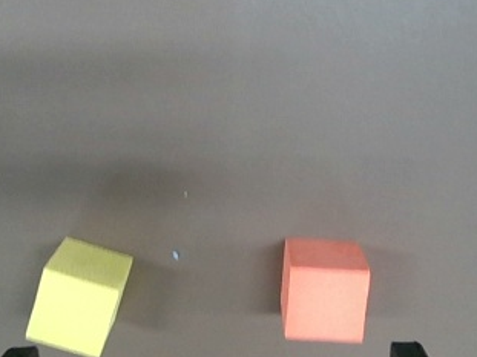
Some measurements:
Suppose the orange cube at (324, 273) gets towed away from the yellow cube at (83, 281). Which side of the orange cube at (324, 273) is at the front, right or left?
right

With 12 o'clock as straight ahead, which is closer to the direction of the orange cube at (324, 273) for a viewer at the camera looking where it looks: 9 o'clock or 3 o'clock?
3 o'clock

